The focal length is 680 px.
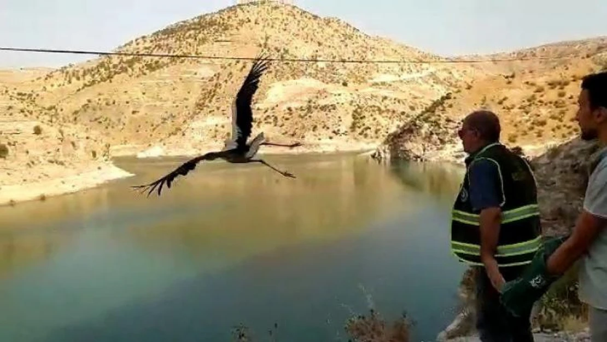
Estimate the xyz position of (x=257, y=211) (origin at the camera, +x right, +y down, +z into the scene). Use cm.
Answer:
(-139, 121, 2031)

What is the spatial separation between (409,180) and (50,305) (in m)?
17.4

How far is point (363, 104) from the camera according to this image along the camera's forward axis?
4719cm

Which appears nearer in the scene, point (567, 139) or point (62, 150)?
point (567, 139)

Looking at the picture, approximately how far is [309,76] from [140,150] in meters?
14.4

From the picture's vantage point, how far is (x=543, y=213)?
358 inches

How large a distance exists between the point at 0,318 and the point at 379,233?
27.3 feet

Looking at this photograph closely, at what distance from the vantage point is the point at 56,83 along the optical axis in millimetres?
64562

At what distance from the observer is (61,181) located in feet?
90.9

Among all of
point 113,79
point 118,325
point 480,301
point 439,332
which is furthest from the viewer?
point 113,79

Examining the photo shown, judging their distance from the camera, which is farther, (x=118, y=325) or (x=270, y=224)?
(x=270, y=224)

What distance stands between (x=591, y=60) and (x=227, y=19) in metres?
41.8

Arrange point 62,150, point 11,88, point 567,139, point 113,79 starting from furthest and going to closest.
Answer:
point 113,79 → point 11,88 → point 62,150 → point 567,139

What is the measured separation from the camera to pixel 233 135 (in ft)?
14.5

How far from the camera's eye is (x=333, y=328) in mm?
9000

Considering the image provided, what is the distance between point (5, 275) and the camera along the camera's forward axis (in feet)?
46.9

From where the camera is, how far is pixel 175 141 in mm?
46438

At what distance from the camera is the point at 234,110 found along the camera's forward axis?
4609mm

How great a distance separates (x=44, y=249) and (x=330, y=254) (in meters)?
7.35

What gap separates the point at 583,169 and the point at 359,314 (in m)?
3.69

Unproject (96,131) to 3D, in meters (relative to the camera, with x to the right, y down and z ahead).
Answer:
(-15.69, -3.03, 51.31)

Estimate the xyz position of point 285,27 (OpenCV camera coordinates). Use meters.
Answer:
(-1.77, -13.91, 65.50)

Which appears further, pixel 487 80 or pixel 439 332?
pixel 487 80
